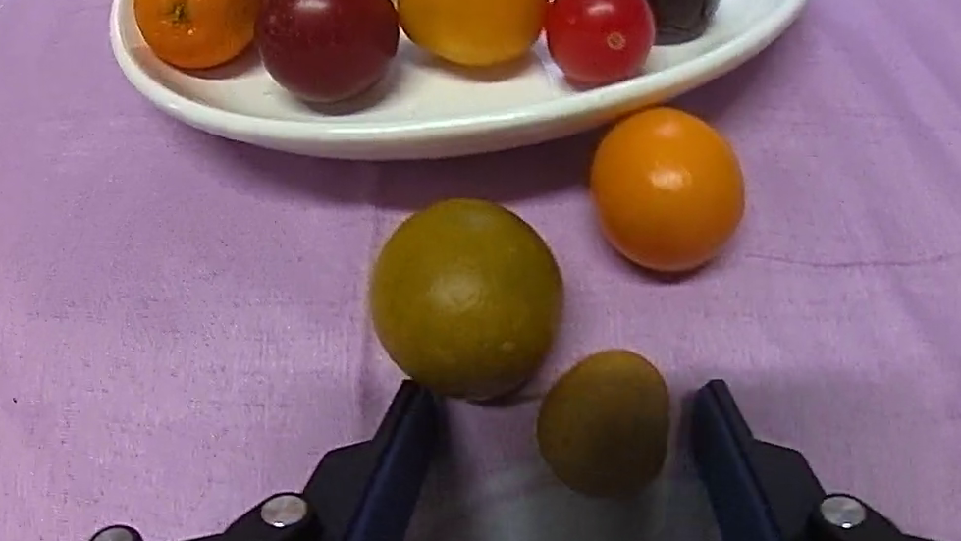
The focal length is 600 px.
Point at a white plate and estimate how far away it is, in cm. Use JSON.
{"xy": [767, 32], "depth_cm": 13.6}
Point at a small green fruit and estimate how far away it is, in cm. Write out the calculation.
Location: (602, 423)
Opposite edges: (537, 424), (670, 424)
Span in the image = 670 − 537 = 133 px
True span ≈ 2.4 cm
Distance = focal length × true span / span in the image = 600 × 2.4 / 133 = 10.8 cm
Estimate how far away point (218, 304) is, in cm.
13.3
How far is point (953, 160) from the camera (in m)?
0.165
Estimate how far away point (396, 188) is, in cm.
15.2
